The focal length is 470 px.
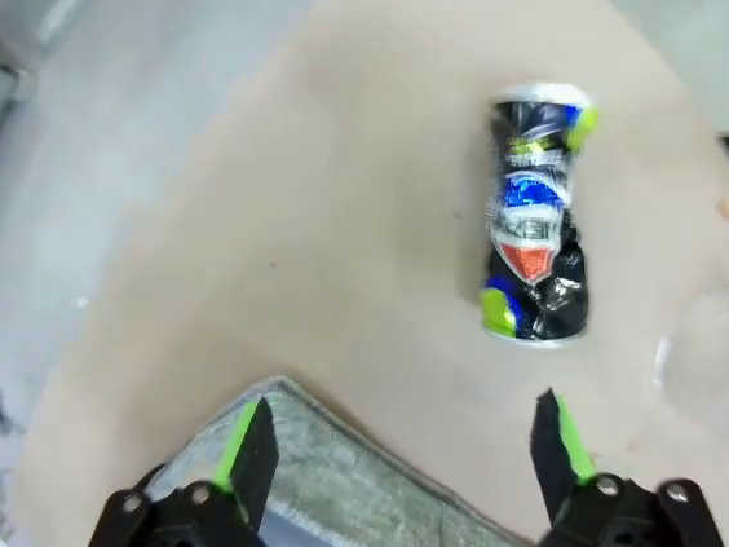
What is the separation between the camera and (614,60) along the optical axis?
0.20 metres

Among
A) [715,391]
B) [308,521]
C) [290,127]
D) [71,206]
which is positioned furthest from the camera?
[71,206]

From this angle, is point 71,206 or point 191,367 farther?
point 71,206

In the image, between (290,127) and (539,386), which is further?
(539,386)

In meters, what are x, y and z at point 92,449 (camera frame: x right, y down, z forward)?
(-0.190, 0.120, 0.271)

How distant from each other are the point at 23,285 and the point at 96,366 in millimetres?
998

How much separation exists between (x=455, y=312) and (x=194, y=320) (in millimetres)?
141

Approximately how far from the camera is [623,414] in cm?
24.9

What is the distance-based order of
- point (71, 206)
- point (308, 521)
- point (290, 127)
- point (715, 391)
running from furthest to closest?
point (71, 206) → point (715, 391) → point (290, 127) → point (308, 521)

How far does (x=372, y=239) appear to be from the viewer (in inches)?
9.17

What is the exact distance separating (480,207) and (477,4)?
0.346ft

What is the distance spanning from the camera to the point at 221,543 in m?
0.08

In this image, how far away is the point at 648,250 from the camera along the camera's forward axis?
227 mm

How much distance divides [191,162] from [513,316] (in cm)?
17.5

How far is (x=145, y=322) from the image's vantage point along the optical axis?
0.25m

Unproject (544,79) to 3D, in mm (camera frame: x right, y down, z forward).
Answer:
(91, -99, 211)

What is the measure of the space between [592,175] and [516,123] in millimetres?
70

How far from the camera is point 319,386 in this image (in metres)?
0.25

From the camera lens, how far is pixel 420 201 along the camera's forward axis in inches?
8.96

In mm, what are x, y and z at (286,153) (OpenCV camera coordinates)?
(-39, -60, 225)

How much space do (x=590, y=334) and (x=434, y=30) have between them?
181 mm

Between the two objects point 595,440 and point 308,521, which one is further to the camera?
point 595,440

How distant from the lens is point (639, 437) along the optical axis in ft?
0.83
